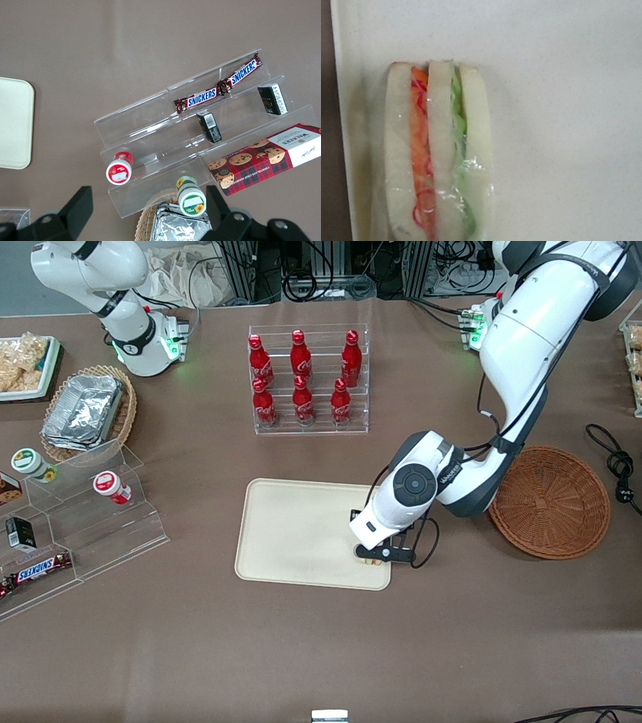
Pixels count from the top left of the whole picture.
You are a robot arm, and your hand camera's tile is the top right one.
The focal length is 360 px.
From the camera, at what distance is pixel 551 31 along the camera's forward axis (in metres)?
0.20

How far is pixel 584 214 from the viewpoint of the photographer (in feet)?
0.76

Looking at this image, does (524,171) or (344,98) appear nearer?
(344,98)

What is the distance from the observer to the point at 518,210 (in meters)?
0.22

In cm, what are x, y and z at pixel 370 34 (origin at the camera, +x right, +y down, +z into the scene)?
(-5.9, -4.5, 18.8)

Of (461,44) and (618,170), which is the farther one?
(618,170)

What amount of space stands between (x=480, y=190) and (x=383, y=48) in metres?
0.10

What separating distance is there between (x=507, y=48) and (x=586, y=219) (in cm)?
12.1

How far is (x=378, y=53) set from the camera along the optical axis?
0.19m

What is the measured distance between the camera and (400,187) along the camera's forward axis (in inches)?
5.65

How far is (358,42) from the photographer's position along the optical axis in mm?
187

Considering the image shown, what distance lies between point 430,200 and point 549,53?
0.363ft

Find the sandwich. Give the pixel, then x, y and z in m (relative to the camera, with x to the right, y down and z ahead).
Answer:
[433,196], at (-0.019, 0.031, 0.145)

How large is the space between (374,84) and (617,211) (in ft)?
0.57

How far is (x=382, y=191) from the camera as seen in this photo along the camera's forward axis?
0.565ft

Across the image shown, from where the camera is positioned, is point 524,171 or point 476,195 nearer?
point 476,195

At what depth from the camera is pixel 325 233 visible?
0.693ft

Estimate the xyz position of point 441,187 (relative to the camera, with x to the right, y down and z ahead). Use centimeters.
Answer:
(-1.6, 2.7, 14.6)
